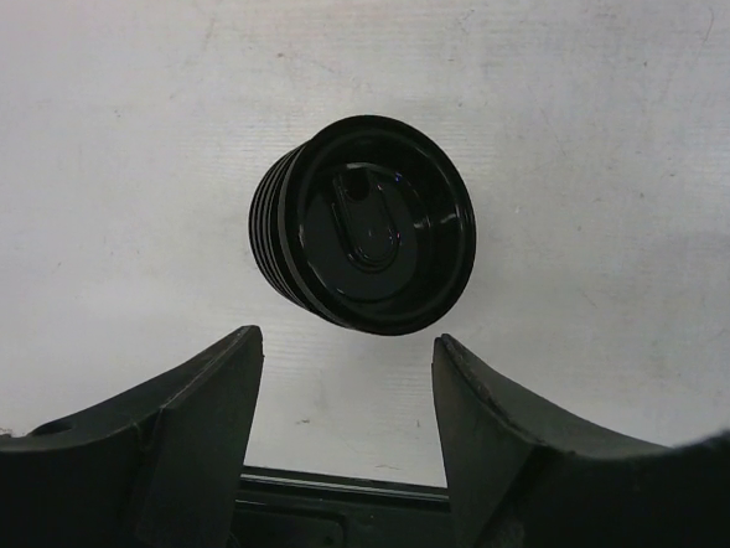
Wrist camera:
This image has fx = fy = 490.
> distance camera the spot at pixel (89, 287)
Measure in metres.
0.328
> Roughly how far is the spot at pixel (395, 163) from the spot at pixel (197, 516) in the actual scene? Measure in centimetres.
16.3
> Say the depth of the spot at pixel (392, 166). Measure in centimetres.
21.9
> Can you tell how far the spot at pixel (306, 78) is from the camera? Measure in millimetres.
300
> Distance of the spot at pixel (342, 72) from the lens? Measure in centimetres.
29.8
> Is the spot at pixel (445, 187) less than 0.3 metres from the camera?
yep
